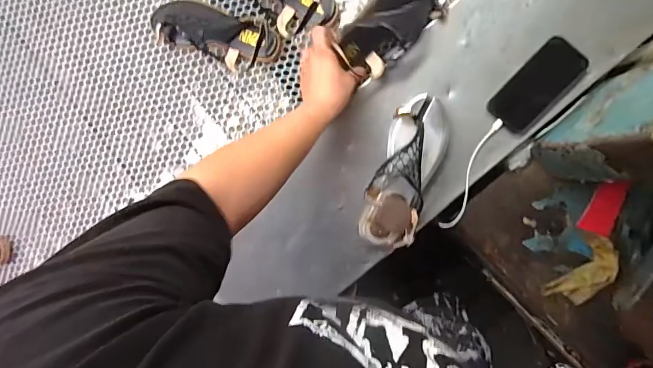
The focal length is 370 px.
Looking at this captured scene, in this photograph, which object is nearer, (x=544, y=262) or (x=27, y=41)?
(x=544, y=262)

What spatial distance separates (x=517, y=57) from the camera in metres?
0.590

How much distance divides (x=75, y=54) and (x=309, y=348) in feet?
2.535

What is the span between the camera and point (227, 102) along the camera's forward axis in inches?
26.73

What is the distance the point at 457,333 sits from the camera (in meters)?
0.702

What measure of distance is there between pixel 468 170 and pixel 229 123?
1.390ft

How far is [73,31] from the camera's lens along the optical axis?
706 millimetres

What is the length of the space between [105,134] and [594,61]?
873 millimetres

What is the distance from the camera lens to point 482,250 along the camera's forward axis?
0.660m

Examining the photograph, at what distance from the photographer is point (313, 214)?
655 mm

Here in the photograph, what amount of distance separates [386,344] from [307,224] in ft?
1.160

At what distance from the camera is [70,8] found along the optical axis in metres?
0.704

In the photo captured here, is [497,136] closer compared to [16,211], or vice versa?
[497,136]

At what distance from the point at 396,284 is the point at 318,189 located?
0.917 meters

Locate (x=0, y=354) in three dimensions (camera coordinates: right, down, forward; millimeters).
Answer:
(-132, 69, 148)

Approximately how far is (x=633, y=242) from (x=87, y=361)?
2.423ft

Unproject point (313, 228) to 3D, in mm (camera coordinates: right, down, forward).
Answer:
(-24, 78, 656)

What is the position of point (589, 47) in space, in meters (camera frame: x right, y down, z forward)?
(0.431, -0.225, 0.625)

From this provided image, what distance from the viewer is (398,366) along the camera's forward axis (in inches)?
11.69

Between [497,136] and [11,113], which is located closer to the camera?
[497,136]

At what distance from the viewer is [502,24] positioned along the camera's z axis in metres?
0.596
